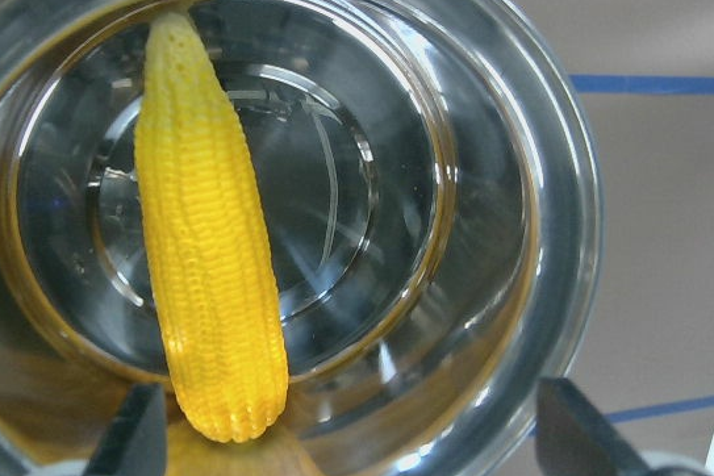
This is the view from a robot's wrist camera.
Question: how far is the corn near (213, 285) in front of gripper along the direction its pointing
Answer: About 0.071 metres

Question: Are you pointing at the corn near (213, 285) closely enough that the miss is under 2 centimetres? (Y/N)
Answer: N

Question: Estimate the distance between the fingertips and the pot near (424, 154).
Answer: About 0.138 metres

